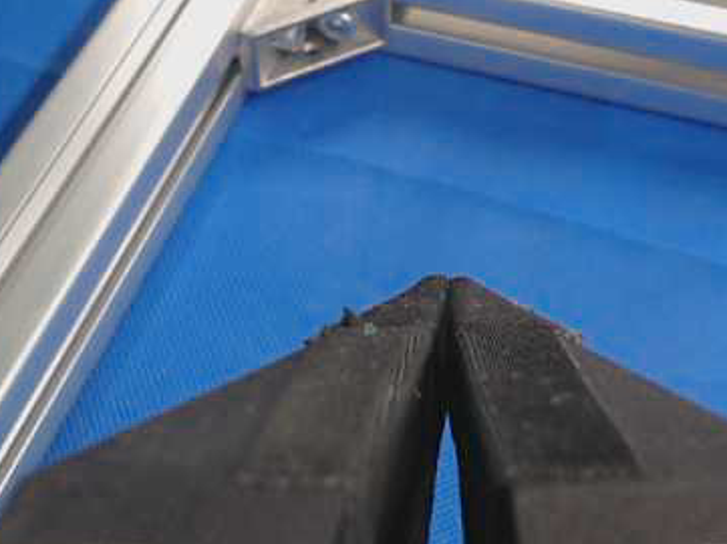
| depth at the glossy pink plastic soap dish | no glossy pink plastic soap dish visible |
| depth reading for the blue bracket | not visible |
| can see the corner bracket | yes |
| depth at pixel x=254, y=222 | 298 mm |
